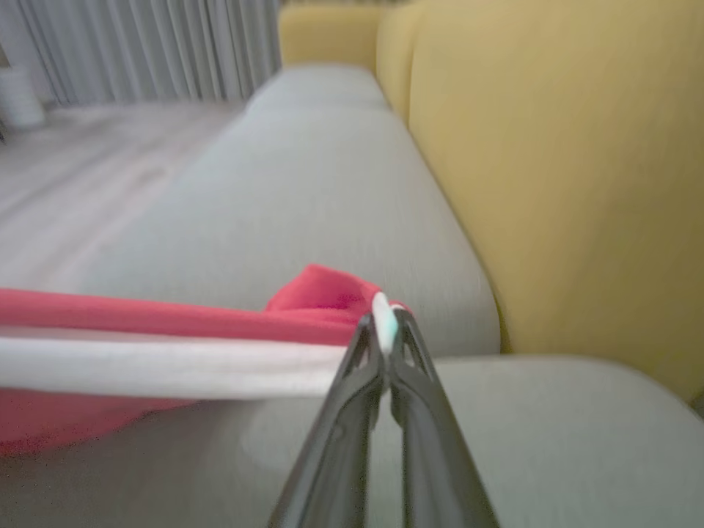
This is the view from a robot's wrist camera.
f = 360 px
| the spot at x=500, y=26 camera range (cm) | 56.2 |
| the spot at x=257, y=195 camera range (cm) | 62.0 |
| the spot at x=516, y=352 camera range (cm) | 45.7 |
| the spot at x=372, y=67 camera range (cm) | 228.2 |
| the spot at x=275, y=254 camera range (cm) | 48.4 |
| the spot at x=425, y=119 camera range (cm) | 100.8 |
